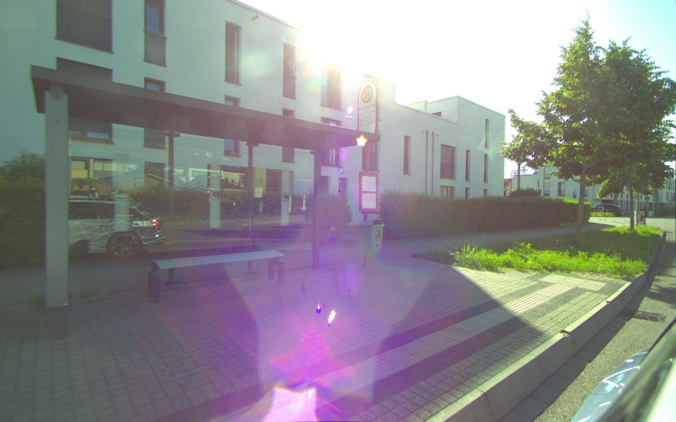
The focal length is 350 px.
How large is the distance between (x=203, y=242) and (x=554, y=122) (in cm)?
1168

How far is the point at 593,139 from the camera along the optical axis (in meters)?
11.1

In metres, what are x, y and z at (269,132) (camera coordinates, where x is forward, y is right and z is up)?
(5.17, -0.94, 1.06)

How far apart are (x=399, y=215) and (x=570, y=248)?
5.05 m

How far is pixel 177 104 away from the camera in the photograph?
3.80 m

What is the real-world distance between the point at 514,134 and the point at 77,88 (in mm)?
12954

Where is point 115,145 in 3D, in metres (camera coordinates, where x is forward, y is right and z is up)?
(11.52, -7.18, 1.96)

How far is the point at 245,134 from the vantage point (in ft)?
17.4

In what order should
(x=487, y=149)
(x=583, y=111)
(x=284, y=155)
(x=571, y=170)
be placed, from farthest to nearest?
(x=487, y=149) → (x=284, y=155) → (x=571, y=170) → (x=583, y=111)

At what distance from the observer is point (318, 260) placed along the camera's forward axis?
7330 mm

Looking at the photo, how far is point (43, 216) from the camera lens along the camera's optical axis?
629 centimetres

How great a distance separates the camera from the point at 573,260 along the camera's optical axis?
8.34m

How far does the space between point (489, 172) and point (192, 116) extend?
29.4 metres

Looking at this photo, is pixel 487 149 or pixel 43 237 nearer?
pixel 43 237

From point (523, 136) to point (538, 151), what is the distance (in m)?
1.20

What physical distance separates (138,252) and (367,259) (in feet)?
15.5

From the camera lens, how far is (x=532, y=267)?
7424mm

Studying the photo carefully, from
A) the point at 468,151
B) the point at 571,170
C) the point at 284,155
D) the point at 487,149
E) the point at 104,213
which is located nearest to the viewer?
the point at 104,213

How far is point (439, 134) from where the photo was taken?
24.2 metres

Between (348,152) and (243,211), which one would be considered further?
(348,152)

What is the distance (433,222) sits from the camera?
13396 mm

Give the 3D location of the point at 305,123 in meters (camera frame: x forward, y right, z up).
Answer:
(4.64, -0.37, 1.07)

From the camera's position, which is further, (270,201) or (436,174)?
(436,174)
